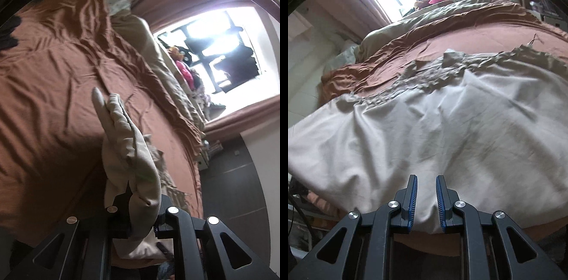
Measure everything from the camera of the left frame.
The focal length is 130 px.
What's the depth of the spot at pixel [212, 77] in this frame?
188.7 centimeters
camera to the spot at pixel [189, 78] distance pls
160.0 centimeters
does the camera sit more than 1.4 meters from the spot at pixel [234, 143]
yes
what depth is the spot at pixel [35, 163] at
18.5 centimeters
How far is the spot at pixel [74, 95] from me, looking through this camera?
33.1 centimeters
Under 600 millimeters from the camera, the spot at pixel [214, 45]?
no
